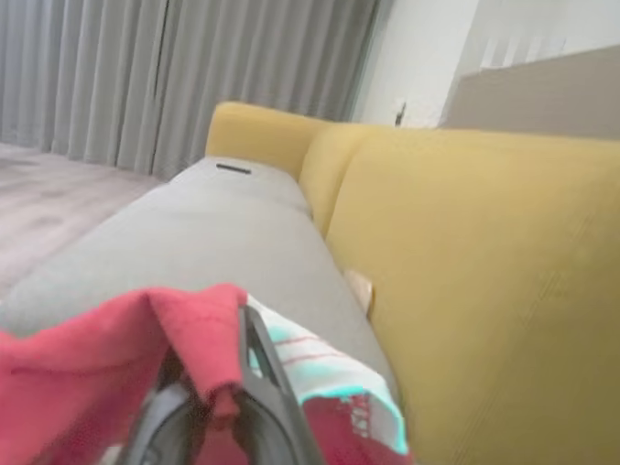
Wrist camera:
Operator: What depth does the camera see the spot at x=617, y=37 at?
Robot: 1.43 m
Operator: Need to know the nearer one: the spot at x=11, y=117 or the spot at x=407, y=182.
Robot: the spot at x=407, y=182
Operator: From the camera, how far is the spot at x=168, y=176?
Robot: 3.60 m
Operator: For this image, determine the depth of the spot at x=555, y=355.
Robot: 0.50 m
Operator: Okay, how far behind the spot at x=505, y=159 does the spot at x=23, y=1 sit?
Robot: 2.52 m
